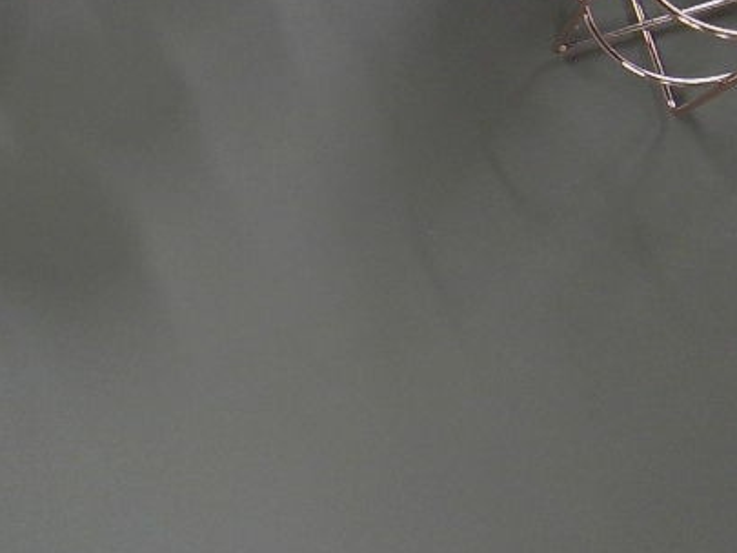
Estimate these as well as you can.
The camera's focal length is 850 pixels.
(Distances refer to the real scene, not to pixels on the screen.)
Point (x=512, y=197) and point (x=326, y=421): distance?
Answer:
about 0.134 m
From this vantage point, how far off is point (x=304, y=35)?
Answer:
about 0.401 m
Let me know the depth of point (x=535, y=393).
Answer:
about 0.395 m
